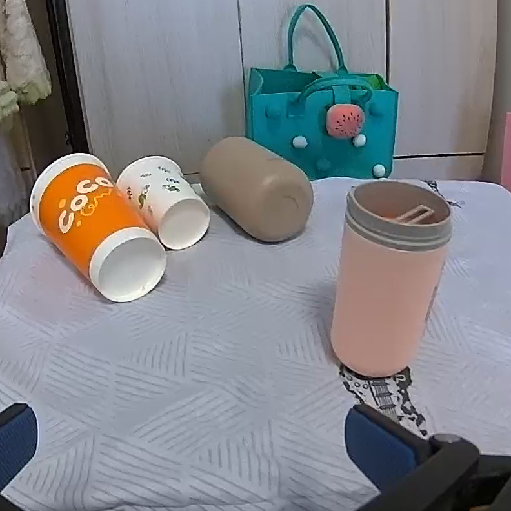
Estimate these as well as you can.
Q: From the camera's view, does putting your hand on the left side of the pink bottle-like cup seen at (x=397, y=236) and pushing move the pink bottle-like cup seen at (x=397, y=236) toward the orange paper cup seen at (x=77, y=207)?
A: No
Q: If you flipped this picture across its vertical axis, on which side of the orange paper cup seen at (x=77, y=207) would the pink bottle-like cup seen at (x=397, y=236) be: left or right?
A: Left
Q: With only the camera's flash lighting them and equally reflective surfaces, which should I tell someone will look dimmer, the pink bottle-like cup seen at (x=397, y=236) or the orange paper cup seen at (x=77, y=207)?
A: The orange paper cup
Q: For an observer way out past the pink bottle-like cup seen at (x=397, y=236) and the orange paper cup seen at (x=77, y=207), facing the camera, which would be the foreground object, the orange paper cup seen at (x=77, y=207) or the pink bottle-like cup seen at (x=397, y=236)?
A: The orange paper cup
